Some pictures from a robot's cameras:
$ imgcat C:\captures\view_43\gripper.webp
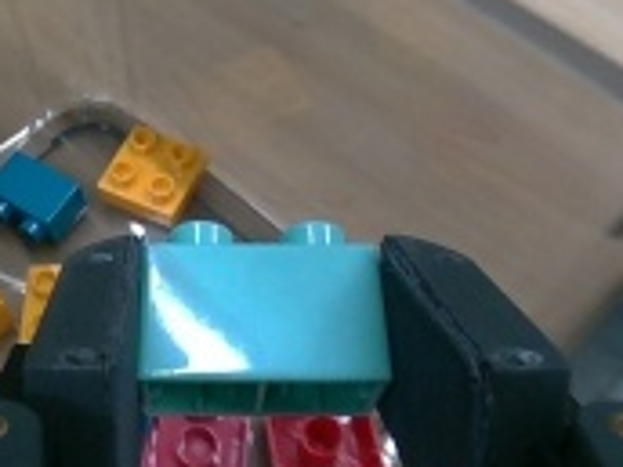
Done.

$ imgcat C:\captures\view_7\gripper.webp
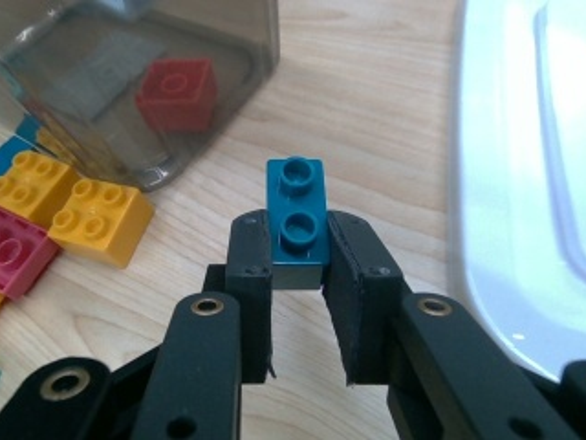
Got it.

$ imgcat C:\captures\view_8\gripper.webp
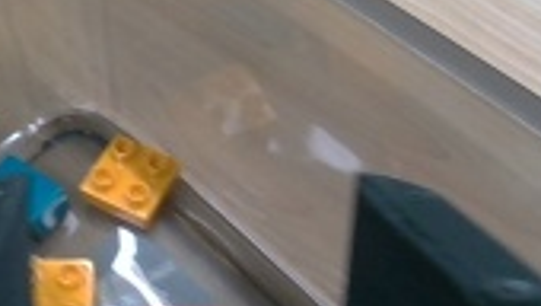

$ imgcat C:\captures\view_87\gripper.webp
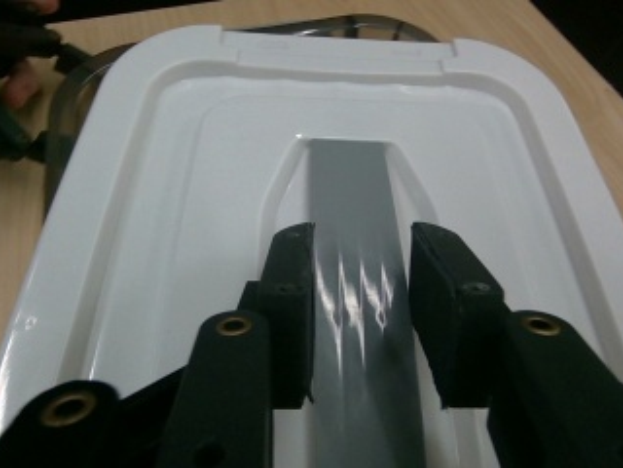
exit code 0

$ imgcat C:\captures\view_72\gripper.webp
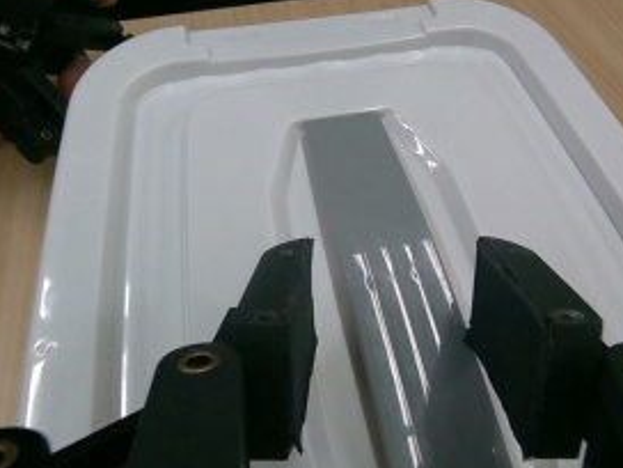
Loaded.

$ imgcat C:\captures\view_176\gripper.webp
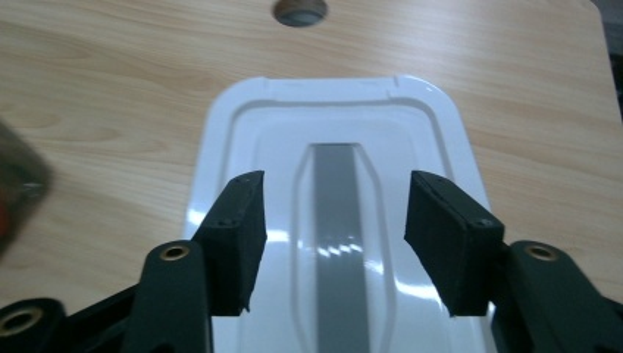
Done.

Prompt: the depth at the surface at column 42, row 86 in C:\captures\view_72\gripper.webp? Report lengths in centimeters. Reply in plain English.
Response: Close to 27.5 centimetres.

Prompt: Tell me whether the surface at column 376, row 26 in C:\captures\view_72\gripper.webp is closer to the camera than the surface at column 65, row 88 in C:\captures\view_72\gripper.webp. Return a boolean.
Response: true

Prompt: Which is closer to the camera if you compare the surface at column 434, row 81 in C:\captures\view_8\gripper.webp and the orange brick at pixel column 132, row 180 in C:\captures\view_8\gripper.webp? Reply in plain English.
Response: That would be the surface at column 434, row 81 in C:\captures\view_8\gripper.webp.

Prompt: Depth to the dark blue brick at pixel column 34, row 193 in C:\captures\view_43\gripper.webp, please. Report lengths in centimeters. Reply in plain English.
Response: 27.9 centimetres, roughly.

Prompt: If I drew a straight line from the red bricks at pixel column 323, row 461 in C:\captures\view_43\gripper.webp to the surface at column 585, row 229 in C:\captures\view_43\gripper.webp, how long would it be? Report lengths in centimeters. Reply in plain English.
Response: Close to 9.9 centimetres.

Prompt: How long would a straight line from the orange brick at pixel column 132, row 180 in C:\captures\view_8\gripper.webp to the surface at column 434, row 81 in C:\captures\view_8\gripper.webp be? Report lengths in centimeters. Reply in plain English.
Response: approx 14.3 centimetres

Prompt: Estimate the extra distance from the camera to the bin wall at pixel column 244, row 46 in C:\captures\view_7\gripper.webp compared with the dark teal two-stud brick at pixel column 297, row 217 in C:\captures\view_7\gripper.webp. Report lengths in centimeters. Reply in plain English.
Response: Looks like 8.3 centimetres.

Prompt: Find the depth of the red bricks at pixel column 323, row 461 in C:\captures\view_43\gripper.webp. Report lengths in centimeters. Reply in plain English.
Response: About 23.3 centimetres from the camera.

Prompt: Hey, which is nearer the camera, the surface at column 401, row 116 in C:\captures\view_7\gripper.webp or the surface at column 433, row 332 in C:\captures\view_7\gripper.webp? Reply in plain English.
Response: The surface at column 433, row 332 in C:\captures\view_7\gripper.webp is the nearer one.

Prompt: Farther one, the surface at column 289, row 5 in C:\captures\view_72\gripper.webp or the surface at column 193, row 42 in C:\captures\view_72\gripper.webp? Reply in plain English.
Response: My answer is the surface at column 289, row 5 in C:\captures\view_72\gripper.webp.

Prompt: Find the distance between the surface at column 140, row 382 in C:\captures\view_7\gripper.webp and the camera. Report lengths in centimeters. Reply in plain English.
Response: Roughly 6.4 centimetres.

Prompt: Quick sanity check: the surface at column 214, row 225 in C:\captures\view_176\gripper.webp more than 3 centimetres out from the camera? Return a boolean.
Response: true

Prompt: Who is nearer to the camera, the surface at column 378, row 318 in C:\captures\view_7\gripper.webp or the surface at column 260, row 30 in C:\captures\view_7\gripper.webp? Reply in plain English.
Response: The surface at column 378, row 318 in C:\captures\view_7\gripper.webp, I think.

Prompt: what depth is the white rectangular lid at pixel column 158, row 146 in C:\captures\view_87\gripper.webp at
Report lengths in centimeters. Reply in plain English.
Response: Approximately 16.9 centimetres.

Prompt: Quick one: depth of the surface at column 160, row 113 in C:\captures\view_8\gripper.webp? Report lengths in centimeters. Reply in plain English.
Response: That's 30.9 centimetres.

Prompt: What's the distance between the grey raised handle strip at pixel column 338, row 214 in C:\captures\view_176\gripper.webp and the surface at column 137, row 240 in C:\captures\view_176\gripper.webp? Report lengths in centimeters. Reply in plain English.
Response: Around 11.8 centimetres, point to point.

